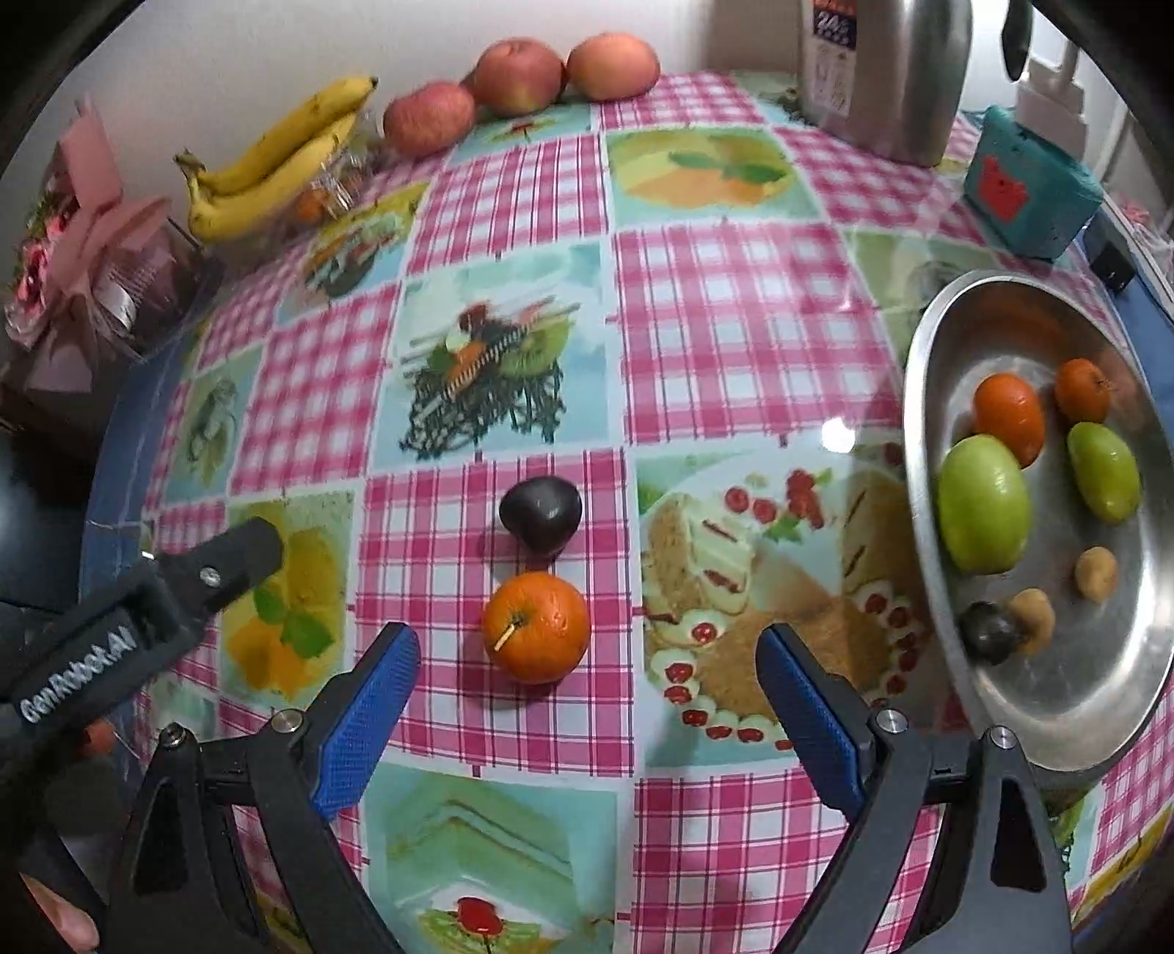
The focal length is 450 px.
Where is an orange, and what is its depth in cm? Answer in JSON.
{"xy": [536, 624], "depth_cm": 13.3}
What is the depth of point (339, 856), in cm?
4.1
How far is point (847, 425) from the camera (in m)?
0.154
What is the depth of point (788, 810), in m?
0.122
